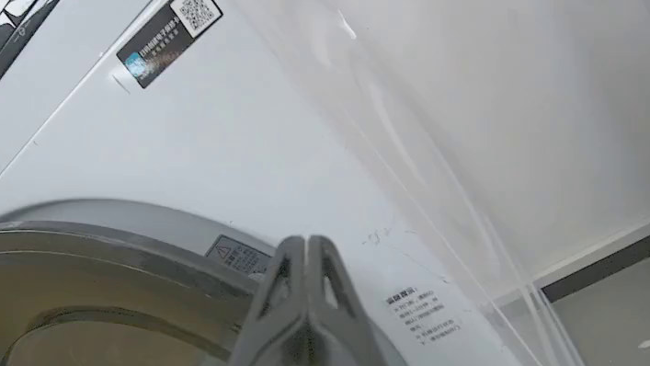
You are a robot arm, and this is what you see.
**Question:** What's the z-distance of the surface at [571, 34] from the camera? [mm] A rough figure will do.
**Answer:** Somewhere near 690 mm.

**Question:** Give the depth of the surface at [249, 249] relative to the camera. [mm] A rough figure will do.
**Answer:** Looks like 293 mm.

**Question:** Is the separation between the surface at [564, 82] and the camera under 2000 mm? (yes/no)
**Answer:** yes

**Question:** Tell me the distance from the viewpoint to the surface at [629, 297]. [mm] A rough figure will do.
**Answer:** Estimated at 763 mm.

